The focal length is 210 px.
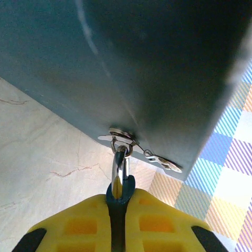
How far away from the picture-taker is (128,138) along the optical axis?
0.10 metres

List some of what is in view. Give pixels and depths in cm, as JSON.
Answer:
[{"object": "padlock", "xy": [123, 185], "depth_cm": 8.8}, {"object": "box", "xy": [108, 63], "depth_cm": 4.8}]

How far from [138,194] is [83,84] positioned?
0.05 m

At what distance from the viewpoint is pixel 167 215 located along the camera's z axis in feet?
0.23

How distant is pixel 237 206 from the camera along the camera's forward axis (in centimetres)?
57.4

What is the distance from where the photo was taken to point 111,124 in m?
0.09

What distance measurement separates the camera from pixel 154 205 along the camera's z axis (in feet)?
0.25

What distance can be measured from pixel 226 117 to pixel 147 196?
24.69 inches

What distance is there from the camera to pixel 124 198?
0.268 feet

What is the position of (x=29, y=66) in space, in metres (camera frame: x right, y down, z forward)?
(-0.030, -0.018, 0.062)

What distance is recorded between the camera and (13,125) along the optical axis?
0.09 meters

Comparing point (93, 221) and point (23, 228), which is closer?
point (93, 221)

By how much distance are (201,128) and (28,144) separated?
0.08 m

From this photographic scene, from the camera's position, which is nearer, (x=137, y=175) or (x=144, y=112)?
(x=144, y=112)

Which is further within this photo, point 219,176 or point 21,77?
point 219,176

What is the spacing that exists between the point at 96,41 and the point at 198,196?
64.0cm

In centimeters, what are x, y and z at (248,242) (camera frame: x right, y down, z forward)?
(31.9, 30.5, 54.9)

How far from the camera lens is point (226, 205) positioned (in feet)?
1.91
